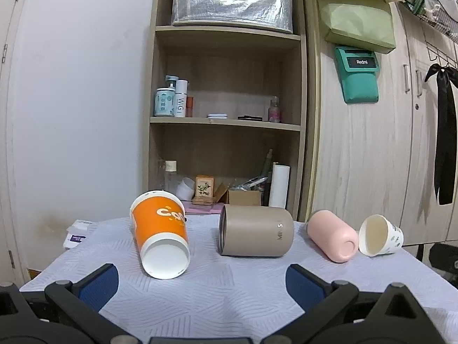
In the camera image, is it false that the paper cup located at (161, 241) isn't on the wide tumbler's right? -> no
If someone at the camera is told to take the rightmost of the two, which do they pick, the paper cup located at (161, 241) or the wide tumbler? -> the wide tumbler
